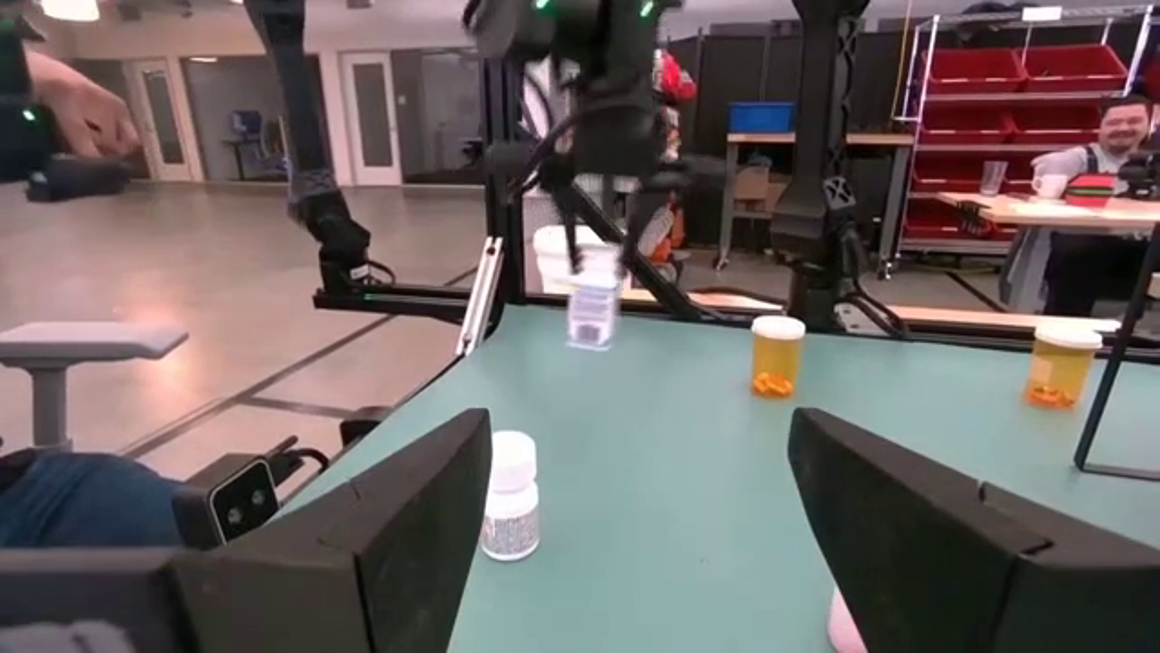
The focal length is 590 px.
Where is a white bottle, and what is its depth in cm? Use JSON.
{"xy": [510, 541], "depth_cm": 33.0}
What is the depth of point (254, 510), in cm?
34.3
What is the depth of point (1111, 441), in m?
0.452
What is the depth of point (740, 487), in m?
0.402
